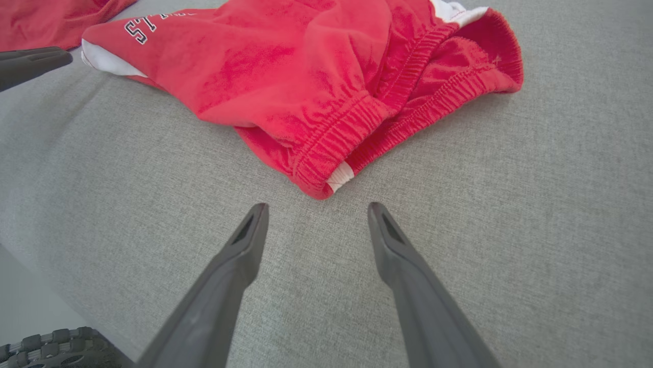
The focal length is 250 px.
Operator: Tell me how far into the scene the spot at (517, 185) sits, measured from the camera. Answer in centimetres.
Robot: 13.3 centimetres, roughly.
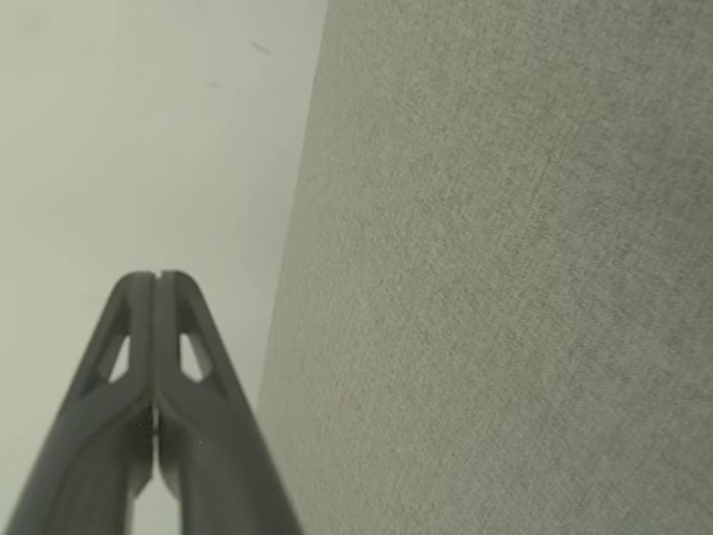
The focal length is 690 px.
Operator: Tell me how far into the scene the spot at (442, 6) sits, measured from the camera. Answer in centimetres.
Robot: 24.7 centimetres, roughly.
